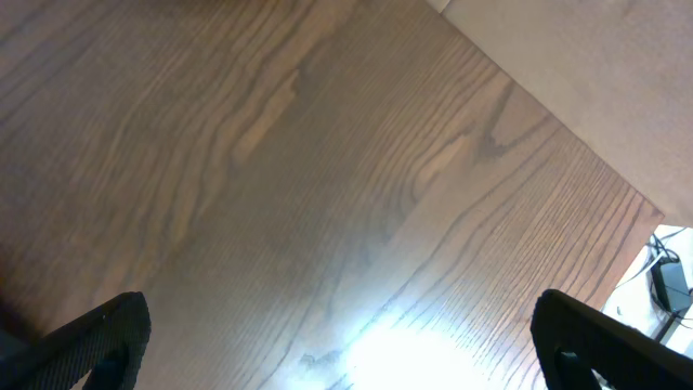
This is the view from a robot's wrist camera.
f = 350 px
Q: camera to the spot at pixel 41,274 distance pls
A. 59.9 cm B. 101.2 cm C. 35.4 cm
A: C.
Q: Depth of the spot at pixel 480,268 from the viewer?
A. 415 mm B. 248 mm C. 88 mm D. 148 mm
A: A.
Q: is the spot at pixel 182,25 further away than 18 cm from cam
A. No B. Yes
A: B.
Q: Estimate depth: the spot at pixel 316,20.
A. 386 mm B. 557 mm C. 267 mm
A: A.
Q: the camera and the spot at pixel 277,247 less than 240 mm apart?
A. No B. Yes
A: A.
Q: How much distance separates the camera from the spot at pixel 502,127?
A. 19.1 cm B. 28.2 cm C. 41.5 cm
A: C.
